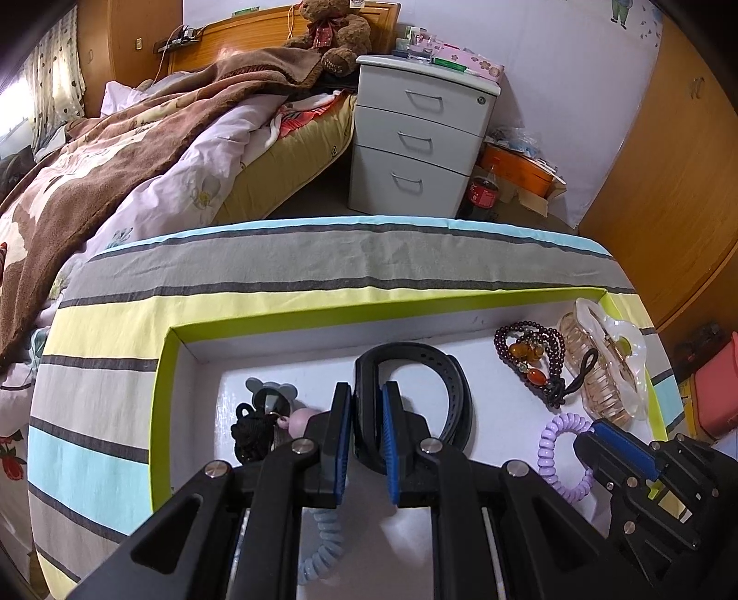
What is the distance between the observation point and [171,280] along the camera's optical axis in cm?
15.7

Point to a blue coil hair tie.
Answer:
(326, 539)

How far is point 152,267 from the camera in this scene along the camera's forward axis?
162 mm

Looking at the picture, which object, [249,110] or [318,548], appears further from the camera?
[249,110]

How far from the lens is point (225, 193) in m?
0.42

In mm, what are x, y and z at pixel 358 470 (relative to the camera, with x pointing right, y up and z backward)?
(-3, -66, -111)

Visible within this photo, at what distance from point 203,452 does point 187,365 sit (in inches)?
1.65

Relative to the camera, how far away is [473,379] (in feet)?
0.46

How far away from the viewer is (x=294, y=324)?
122mm

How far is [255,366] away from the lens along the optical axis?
0.13m

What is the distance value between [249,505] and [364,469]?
5.9cm

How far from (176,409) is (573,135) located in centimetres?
141.4

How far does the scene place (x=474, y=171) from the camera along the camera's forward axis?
86.1cm

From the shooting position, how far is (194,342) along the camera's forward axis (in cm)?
11.5

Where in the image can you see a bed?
(139, 147)

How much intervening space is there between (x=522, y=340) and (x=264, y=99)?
73.3cm

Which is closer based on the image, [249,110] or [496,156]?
[249,110]

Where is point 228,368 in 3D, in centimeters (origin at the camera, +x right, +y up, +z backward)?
(-6.8, -2.5, -12.9)

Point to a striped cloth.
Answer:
(323,267)

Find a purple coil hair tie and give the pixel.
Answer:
(549,440)

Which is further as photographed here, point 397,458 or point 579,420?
point 579,420

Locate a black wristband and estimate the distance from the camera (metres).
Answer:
[447, 376], 0.131 metres

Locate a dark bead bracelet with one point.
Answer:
(531, 355)
